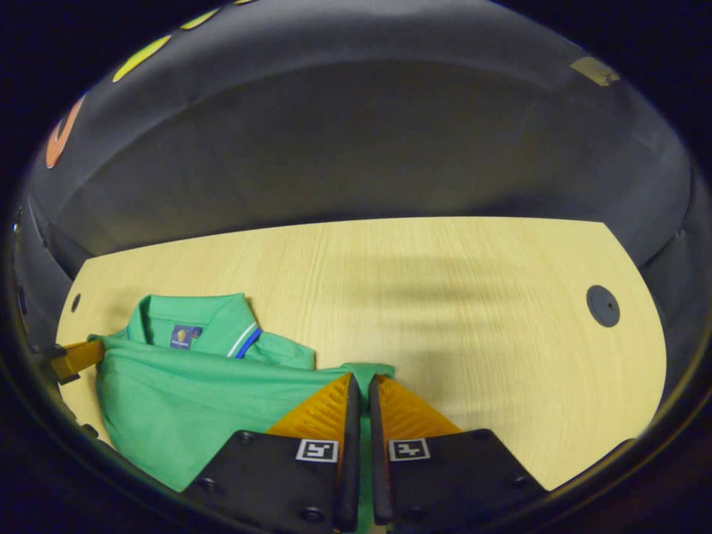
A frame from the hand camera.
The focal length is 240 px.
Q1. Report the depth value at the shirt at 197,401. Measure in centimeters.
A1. 13.1 centimeters.

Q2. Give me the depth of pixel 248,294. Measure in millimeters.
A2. Somewhere near 212 millimeters.

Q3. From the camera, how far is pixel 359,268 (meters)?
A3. It's roughly 0.222 meters from the lens.

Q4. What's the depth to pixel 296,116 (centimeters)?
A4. Close to 16.6 centimeters.

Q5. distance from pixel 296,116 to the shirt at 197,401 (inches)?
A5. I get 11.2 inches.

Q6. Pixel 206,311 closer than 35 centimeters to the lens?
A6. Yep.

